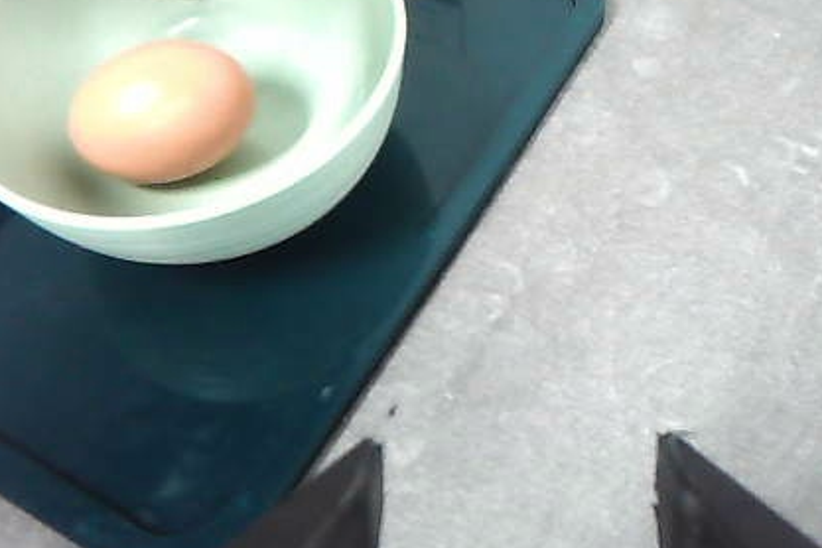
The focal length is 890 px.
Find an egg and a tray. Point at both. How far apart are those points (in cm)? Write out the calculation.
Egg: at (164, 111), depth ~ 26.9 cm
Tray: at (140, 403), depth ~ 26.4 cm
Offset across the image ~ 8.7 cm
Depth offset = 26.9 - 26.4 = 0.5 cm
Total distance = sqrt(offset across the image**2 + depth offset**2) = sqrt(8.7**2 + 0.5**2) = 8.7 cm
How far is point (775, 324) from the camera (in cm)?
28.0
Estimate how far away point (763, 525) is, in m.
0.097
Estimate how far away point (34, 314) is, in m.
0.281
